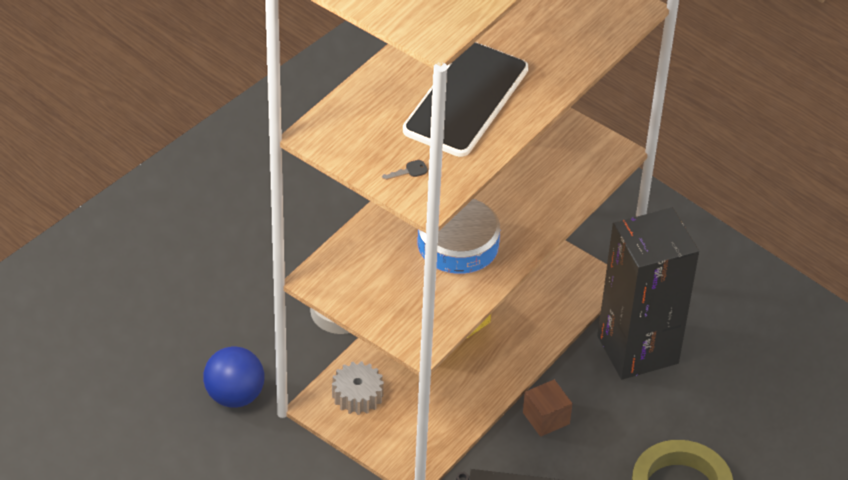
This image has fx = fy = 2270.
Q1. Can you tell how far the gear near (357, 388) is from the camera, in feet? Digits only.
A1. 8.2

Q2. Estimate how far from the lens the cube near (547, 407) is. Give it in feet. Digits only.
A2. 8.1

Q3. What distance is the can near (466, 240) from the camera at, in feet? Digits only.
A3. 7.7

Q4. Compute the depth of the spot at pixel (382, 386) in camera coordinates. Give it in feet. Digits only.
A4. 8.2

